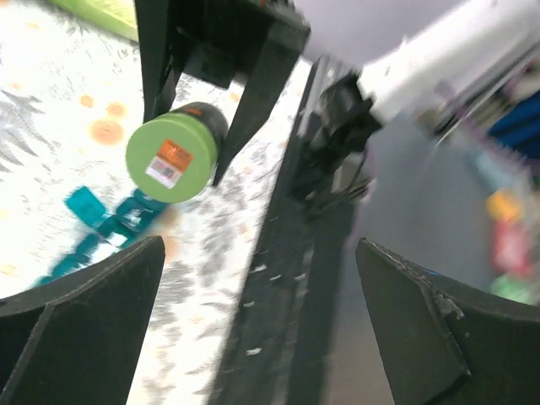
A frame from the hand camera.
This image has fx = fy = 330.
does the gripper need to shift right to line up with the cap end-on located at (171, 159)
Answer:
no
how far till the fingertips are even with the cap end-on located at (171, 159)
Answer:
0.058 m
